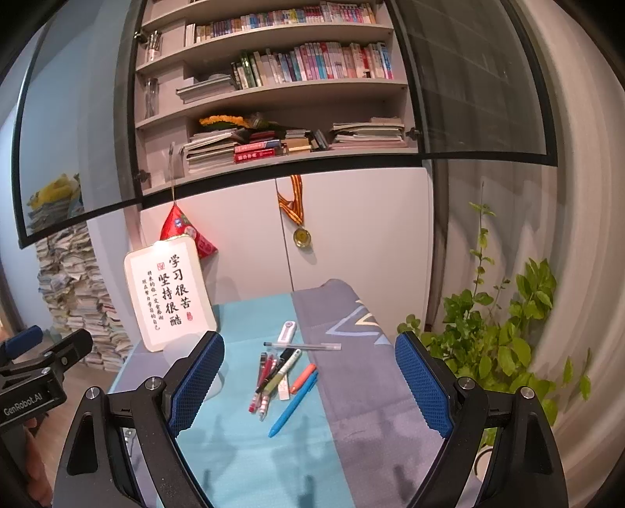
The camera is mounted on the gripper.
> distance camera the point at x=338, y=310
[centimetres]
Estimated at 55.2 centimetres.
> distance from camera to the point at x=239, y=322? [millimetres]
Roughly 547 millimetres.
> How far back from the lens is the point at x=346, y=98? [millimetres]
796 millimetres from the camera.
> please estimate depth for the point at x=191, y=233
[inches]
The camera is 26.4 inches from the point at x=191, y=233.
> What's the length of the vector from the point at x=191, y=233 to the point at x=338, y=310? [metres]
They're about 0.491 metres apart.
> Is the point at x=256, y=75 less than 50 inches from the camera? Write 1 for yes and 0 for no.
1
